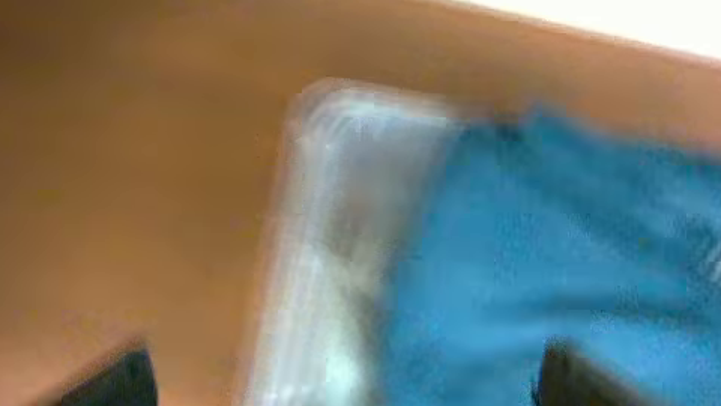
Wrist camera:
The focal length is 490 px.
Compute the norm of the vector from pixel column 639, row 208 to pixel column 461, row 83. Use cm.
21

Which is at a greater distance from the camera, pixel column 639, row 208 or pixel column 15, row 302?
pixel column 15, row 302

Is pixel column 673, row 131 or is pixel column 446, row 375 the farther one from the camera?
pixel column 673, row 131

Looking at this photo, what's the depth of pixel column 461, row 83 (cm)?
45

Is distance camera to pixel column 649, row 128 smaller than 80 cm? Answer yes or no.
Yes

Pixel column 523, row 36: less than 80 cm from camera? Answer yes or no.
Yes

